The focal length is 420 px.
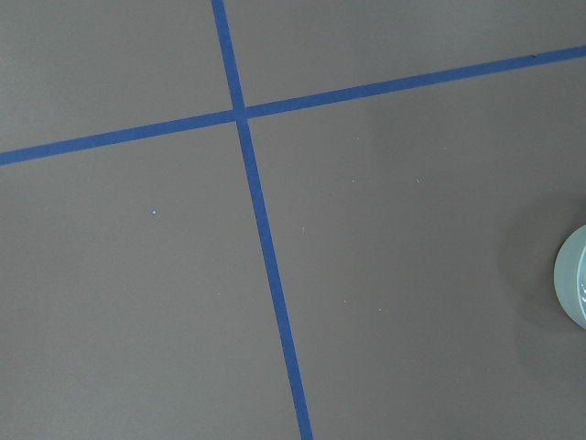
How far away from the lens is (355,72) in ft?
1.226

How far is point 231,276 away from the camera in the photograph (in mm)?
366

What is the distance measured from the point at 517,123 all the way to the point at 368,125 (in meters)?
0.138

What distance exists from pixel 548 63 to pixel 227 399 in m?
0.417

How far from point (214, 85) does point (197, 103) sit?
0.021m

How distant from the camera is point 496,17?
0.384 meters

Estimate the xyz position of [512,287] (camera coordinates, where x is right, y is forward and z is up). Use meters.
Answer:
(0.199, 0.386, -0.059)

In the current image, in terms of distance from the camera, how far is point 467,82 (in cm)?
38.2

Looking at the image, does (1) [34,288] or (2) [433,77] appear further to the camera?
(2) [433,77]

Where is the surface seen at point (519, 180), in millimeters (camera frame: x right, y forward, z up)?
(206, 386, 38)

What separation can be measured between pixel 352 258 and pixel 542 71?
0.246 meters

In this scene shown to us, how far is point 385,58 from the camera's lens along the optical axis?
1.232 ft

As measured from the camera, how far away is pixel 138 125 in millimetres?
359

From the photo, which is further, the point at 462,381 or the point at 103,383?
the point at 462,381

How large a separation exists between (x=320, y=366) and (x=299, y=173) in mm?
169

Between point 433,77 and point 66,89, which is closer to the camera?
point 66,89

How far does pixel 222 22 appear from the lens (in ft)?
1.195

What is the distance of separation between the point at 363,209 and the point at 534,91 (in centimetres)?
19.2

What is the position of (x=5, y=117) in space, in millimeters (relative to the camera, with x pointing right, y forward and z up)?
(-238, 351, 86)

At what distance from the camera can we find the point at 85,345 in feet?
1.168

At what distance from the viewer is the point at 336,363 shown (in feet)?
1.224
